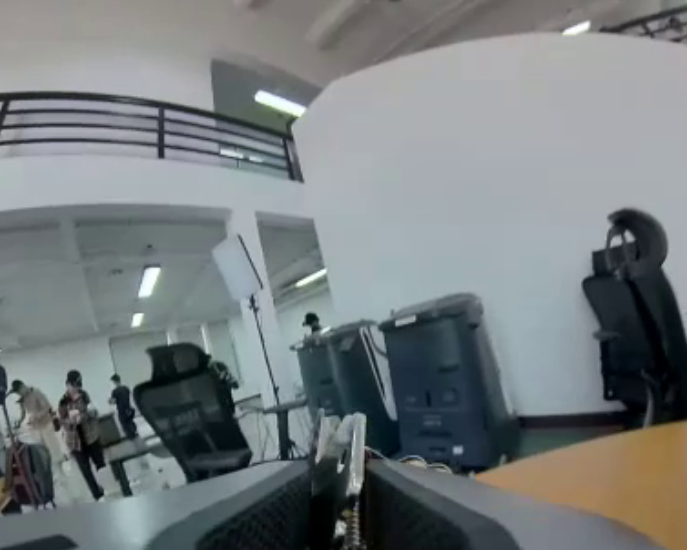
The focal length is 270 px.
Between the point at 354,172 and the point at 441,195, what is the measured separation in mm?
973

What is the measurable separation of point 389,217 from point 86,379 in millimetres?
5907

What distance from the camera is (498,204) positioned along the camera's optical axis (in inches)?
74.23

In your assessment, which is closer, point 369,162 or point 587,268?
point 587,268

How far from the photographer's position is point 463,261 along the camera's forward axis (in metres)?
2.056

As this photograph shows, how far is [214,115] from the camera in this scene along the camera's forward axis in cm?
279.9

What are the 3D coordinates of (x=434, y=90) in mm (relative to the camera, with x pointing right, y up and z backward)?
(772, 1613, -2169)

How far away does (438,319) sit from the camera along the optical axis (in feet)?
4.554

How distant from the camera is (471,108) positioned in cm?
198.4

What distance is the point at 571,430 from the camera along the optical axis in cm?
137.4

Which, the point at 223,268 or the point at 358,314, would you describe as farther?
the point at 358,314

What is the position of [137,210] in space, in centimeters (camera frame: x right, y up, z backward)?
(-168.6, 58.7, -198.9)

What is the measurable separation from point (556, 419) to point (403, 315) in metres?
1.398

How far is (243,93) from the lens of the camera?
4530 millimetres

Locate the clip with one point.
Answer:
(339, 490)

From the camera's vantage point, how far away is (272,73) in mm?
3797

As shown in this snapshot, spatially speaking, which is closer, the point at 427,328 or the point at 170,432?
the point at 170,432

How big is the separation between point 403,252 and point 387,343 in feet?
3.405
